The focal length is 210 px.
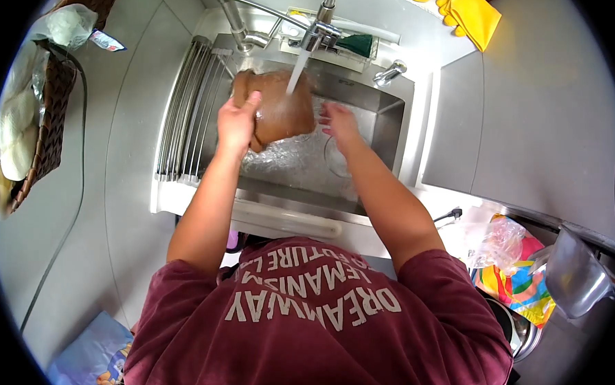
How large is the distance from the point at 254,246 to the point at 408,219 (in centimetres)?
38.5

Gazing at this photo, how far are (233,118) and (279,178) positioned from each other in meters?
0.41

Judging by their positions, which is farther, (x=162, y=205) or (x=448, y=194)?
(x=448, y=194)

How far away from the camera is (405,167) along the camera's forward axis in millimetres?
533

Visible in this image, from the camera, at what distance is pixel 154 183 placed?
442 mm

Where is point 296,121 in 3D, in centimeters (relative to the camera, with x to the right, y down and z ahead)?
(-2.0, -12.9, 37.2)

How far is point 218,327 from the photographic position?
0.16 metres

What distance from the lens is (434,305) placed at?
6.93 inches

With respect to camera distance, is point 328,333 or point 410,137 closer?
point 328,333

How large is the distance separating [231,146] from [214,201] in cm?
8.9

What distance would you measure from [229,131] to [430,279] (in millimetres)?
353

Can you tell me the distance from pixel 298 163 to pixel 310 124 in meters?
0.32

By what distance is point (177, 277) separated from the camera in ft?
0.77

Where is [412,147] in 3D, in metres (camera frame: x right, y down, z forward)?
(0.291, -0.124, 0.527)

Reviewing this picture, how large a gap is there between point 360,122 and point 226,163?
0.55m

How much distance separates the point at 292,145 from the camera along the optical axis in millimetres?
699

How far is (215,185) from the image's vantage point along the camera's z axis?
0.30m

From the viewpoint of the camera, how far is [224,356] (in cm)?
13.3

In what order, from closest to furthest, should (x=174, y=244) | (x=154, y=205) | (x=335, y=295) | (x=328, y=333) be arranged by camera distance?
(x=328, y=333) < (x=335, y=295) < (x=174, y=244) < (x=154, y=205)

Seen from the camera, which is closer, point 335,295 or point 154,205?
point 335,295

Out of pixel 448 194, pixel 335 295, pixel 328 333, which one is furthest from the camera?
pixel 448 194

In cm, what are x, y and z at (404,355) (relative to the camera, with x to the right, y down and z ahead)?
(8.4, 14.3, 12.9)

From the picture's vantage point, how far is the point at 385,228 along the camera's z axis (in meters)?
0.32
